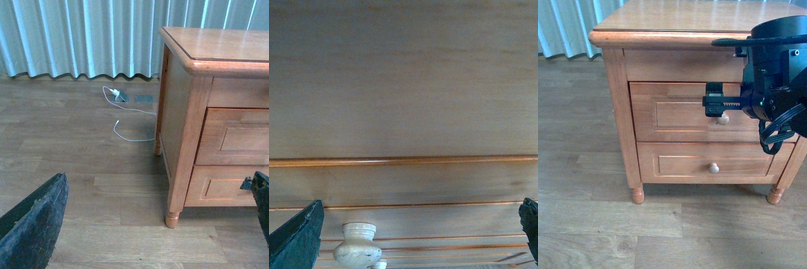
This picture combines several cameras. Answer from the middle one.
Query: Sideways and up-down adjustment to point the claw at the round knob at pixel x=358, y=244? Reply in plain English.
Result: 27 millimetres left and 27 millimetres down to line up with the round knob at pixel x=358, y=244.
